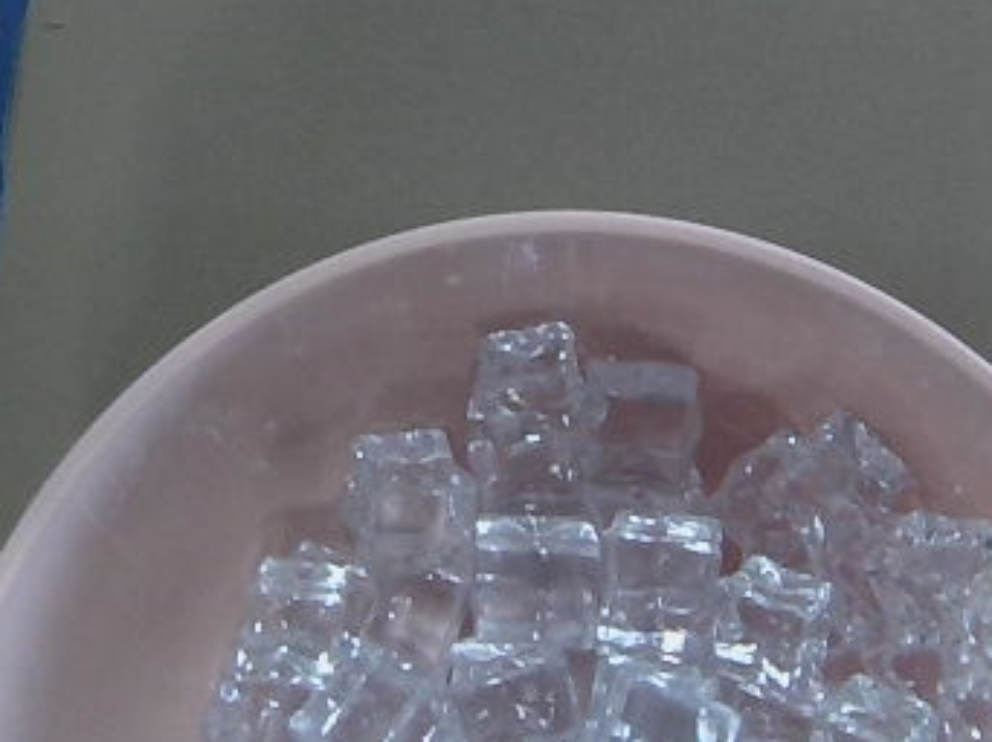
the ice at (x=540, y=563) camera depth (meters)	0.260
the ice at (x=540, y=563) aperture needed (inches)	0.9
